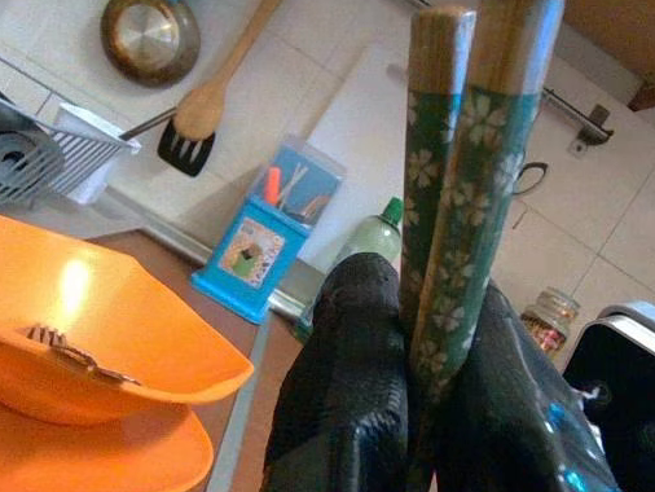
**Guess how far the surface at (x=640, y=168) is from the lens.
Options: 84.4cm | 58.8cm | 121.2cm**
84.4cm

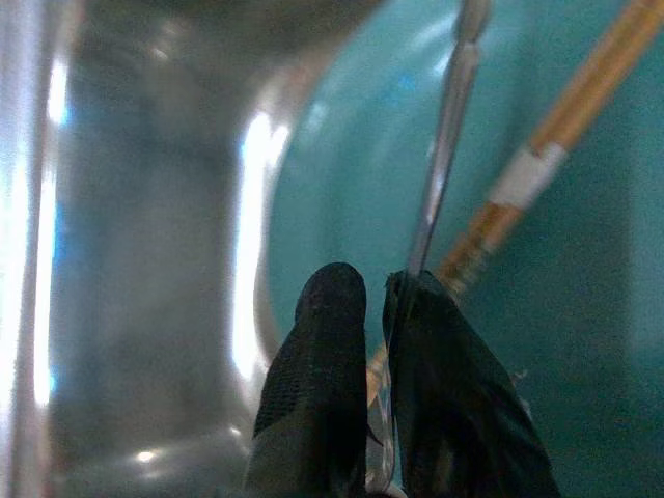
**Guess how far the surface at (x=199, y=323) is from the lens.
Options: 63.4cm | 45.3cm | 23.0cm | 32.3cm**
32.3cm

